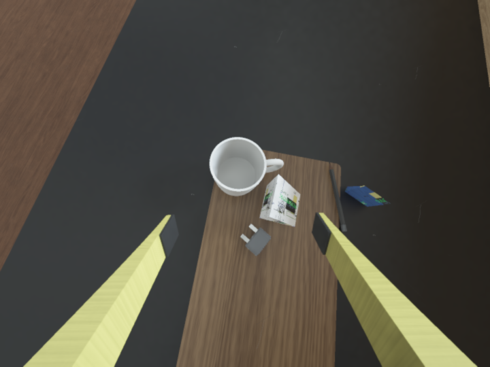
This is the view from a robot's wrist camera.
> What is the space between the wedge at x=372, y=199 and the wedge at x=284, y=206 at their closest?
91 millimeters.
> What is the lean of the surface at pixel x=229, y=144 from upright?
2°.
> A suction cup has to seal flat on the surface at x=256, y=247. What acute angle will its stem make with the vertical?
1°.
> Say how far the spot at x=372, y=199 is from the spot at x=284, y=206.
166 millimeters.
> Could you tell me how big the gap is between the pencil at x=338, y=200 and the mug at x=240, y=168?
109 millimeters.
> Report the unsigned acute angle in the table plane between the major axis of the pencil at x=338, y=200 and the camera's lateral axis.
84°.
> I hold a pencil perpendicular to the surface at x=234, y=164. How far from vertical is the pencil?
0°.
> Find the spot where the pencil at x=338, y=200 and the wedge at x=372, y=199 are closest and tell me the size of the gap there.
18 millimeters.
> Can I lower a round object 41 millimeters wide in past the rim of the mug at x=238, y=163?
Yes.
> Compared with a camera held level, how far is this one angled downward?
76°.
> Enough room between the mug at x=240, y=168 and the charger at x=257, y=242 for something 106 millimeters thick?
No.
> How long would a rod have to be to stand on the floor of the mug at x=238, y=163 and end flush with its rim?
67 millimeters.
